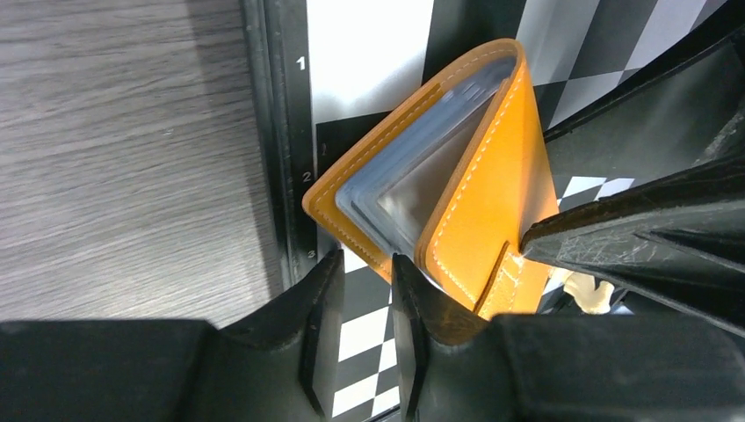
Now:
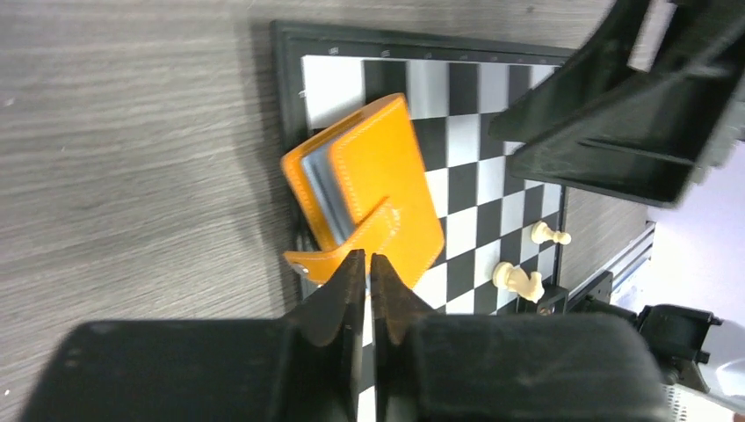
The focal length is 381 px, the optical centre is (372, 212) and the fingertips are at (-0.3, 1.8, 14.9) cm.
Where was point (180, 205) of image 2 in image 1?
[121, 202]
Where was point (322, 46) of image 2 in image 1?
out of view
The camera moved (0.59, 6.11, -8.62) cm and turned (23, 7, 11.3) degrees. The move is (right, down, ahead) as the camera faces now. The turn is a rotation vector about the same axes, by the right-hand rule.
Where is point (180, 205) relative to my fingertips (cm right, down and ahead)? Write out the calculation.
In image 1: (121, 202)
Lens distortion: small
With the camera's turn undone = (121, 202) rotated by (-23, -7, -11.3) degrees = (35, 437)
Disparity in y = 437 - 205 = 232 px
Pixels from centre = 437 - 212 = 225 px
Depth = (focal length * move down - pixels from centre * move ahead) / disparity = (381 * 6.11 - 225 * (-8.62)) / 232 = (2327.91 - (-1939.5)) / 232 = 4267.41 / 232 = 18.4 cm
Right of the camera = (x - centre x) * depth / focal length = (180 - 372) * 18.4 / 381 = -9.3 cm
Down from the camera = (y - centre y) * depth / focal length = (205 - 212) * 18.4 / 381 = -0.3 cm
Offset = (right, down, depth) - fingertips = (-9.3, -0.3, 18.4) - (-0.3, 1.8, 14.9) = (-9.0, -2.1, 3.5) cm
Between the fingers? no
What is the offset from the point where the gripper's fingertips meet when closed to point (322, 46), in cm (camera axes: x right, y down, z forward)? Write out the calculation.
In image 1: out of view, so can't triangulate
Estimated depth ~ 19.3 cm
Right of the camera = (x - centre x) * depth / focal length = (322 - 372) * 19.3 / 381 = -2.5 cm
Down from the camera = (y - centre y) * depth / focal length = (46 - 212) * 19.3 / 381 = -8.4 cm
Offset = (right, down, depth) - fingertips = (-2.5, -8.4, 19.3) - (-0.3, 1.8, 14.9) = (-2.2, -10.2, 4.4) cm
Between the fingers? no
